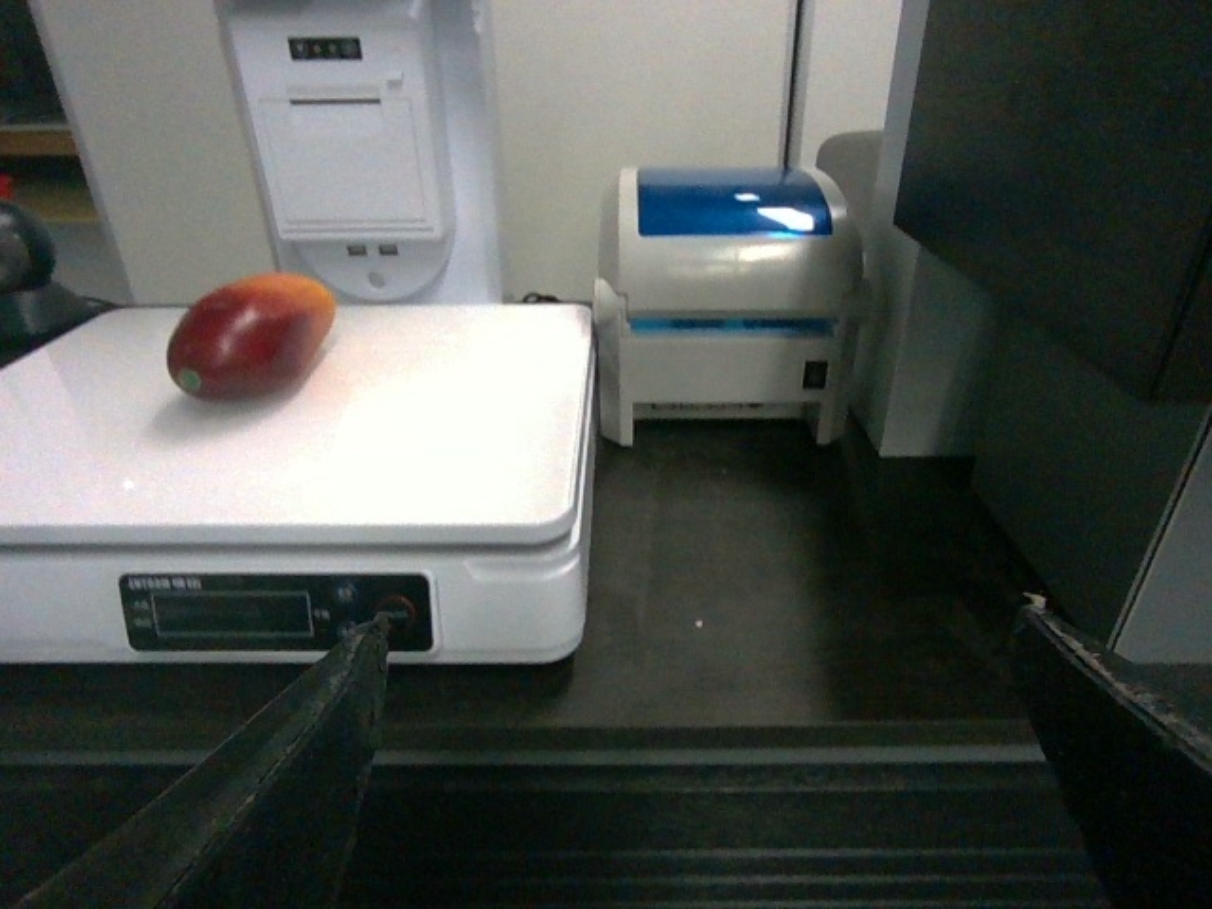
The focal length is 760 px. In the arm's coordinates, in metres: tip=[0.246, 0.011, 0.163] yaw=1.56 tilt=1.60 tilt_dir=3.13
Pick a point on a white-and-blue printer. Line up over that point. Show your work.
White-and-blue printer: at (730, 305)
Spot straight below the gripper: below the picture
Offset right in the picture ≈ 0.056 m
Offset up in the picture ≈ 0.416 m
Picture right, in the arm's axes = (cos(yaw), sin(yaw)) = (cos(1.56), sin(1.56)) = (0.011, 1.000)
Picture up, in the arm's axes = (-sin(yaw), cos(yaw)) = (-1.000, 0.011)
Move = offset right · picture right + offset up · picture up = 0.056 · (0.011, 1.000) + 0.416 · (-1.000, 0.011) = (-0.415, 0.061) m
Target = tip + move = (0.246, 0.011) + (-0.415, 0.061) = (-0.169, 0.072) m
Length of the move = √((-0.415)² + 0.061²) = 0.419 m
Lined up before moving (within 0.02 m)? 0.419 ≥ 0.02, so no
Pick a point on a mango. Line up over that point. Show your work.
Mango: at (252, 336)
Spot straight below the gripper: below the picture
Offset right in the picture ≈ -0.199 m
Offset up in the picture ≈ 0.288 m
Picture right, in the arm's axes = (cos(yaw), sin(yaw)) = (cos(1.56), sin(1.56)) = (0.011, 1.000)
Picture up, in the arm's axes = (-sin(yaw), cos(yaw)) = (-1.000, 0.011)
Move = offset right · picture right + offset up · picture up = -0.199 · (0.011, 1.000) + 0.288 · (-1.000, 0.011) = (-0.290, -0.196) m
Target = tip + move = (0.246, 0.011) + (-0.290, -0.196) = (-0.044, -0.185) m
Length of the move = √((-0.290)² + (-0.196)²) = 0.350 m
Lined up before moving (within 0.02 m)? 0.350 ≥ 0.02, so no
